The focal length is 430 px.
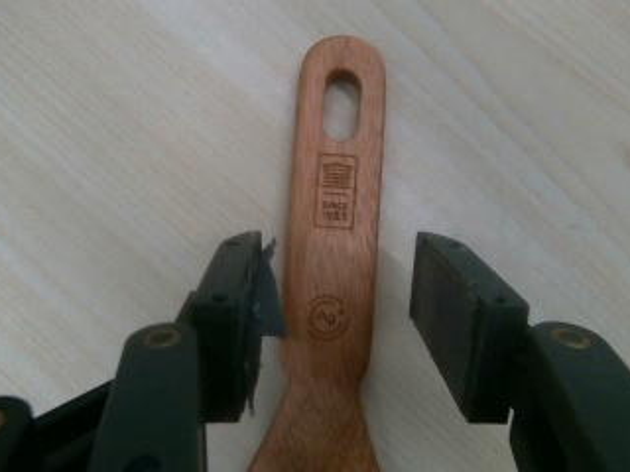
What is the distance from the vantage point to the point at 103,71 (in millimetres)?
127

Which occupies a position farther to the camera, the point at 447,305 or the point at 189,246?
the point at 189,246

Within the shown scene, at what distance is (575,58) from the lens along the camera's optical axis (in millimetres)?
136

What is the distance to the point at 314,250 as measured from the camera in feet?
0.388

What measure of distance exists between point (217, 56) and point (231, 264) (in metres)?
0.077

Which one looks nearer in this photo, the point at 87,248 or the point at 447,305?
the point at 447,305

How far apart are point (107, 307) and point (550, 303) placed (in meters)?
0.133

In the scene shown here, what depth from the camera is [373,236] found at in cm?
12.0

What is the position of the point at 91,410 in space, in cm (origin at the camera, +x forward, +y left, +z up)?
(6.3, 3.4, -2.6)

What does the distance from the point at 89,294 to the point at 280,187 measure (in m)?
0.065

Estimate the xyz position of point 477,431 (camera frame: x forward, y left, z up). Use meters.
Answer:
(0.129, -0.048, -0.058)

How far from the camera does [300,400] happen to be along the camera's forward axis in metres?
0.115

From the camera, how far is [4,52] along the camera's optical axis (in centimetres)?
12.6

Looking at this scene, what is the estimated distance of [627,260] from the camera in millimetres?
134

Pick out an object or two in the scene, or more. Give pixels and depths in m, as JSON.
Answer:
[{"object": "wooden spatula", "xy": [335, 227], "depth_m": 0.119}]

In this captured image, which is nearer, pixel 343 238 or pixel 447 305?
pixel 447 305

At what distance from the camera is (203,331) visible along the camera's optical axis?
7.0 centimetres

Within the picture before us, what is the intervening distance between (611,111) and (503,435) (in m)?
0.105
